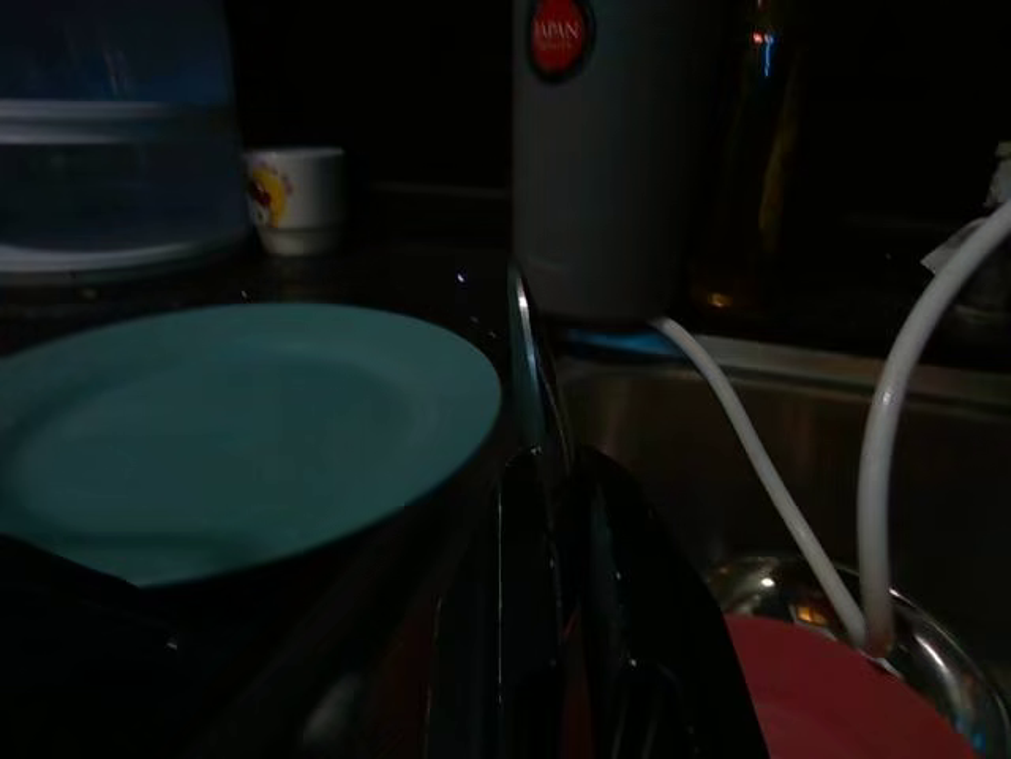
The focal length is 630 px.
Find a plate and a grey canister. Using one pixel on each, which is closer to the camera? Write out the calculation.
Plate: pixel (201, 443), depth ≈ 23.4 cm
Grey canister: pixel (612, 75), depth ≈ 34.3 cm
Compare the depths: 23.4 < 34.3
Closer to the camera: plate
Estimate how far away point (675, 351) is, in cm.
40.6
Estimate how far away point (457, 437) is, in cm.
22.8
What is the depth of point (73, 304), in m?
0.402
